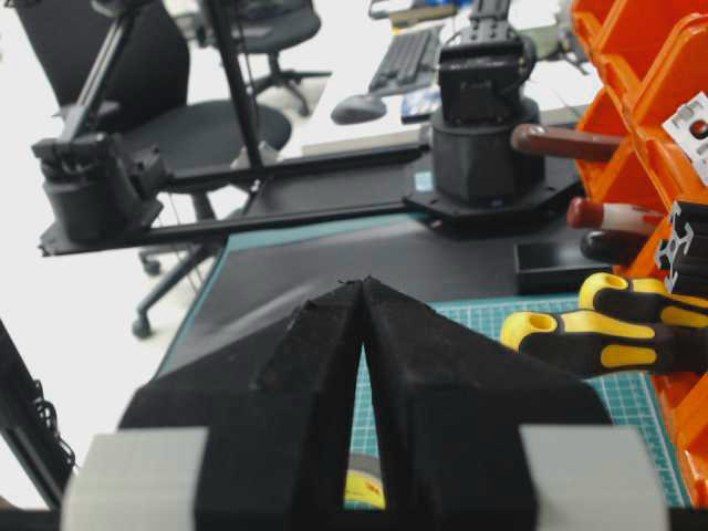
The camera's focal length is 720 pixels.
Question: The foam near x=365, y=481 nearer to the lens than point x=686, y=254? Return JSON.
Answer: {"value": false}

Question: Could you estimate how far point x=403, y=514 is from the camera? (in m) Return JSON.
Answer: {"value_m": 0.063}

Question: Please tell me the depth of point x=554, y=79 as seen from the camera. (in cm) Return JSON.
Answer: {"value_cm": 107.4}

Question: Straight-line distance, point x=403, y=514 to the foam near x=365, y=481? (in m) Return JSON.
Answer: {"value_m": 0.398}

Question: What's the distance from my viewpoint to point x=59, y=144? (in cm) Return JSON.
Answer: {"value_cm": 75.1}

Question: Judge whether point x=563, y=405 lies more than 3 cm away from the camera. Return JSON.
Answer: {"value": true}

